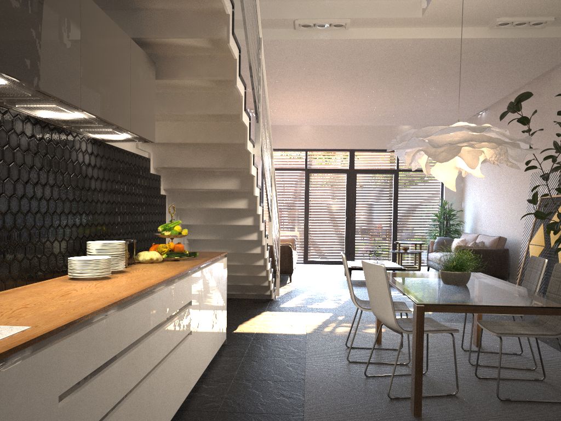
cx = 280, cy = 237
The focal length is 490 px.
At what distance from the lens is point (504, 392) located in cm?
346

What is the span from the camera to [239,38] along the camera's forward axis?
6.05 meters

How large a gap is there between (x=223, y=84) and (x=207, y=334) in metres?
1.87

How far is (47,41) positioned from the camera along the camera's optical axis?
1.89 metres

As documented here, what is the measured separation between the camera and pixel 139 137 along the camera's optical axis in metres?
3.00

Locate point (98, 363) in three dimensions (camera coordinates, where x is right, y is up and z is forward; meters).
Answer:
(-0.68, -0.47, 1.82)

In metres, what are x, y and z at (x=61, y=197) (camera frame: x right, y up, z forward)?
(-1.21, 0.22, 2.69)

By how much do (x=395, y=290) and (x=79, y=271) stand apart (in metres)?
6.39

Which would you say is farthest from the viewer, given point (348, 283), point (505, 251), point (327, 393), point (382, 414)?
point (505, 251)

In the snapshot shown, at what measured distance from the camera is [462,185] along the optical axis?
39.1 feet

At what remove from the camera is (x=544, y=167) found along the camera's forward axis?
306 inches

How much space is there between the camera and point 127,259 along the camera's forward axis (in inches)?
130

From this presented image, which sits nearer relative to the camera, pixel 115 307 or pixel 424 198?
pixel 115 307

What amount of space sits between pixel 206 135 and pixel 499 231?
7.56m

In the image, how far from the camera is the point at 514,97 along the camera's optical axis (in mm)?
9006

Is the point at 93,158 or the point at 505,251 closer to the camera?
the point at 93,158

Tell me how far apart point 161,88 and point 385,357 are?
2891mm

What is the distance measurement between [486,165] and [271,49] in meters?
6.10

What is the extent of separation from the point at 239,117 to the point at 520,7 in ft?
12.2

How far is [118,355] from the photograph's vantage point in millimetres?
2054

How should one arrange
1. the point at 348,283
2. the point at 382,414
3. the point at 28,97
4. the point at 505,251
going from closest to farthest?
the point at 28,97
the point at 382,414
the point at 348,283
the point at 505,251

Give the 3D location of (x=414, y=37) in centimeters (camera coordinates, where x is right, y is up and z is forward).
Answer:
(164, 244, 592)

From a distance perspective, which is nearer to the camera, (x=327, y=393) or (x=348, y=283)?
(x=327, y=393)
